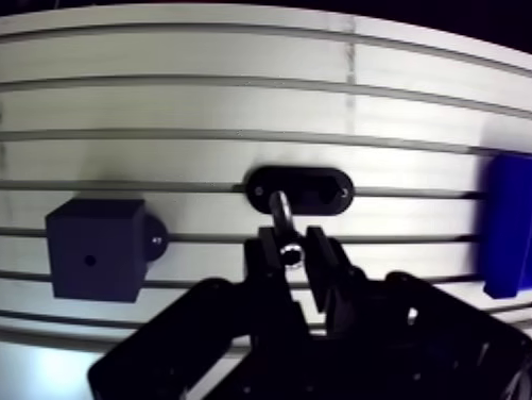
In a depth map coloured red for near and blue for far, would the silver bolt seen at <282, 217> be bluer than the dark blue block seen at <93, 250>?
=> no
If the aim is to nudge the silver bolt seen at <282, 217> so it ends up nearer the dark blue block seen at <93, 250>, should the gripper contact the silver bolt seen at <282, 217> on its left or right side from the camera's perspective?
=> right
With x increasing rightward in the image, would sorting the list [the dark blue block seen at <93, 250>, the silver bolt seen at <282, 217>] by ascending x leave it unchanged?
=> yes
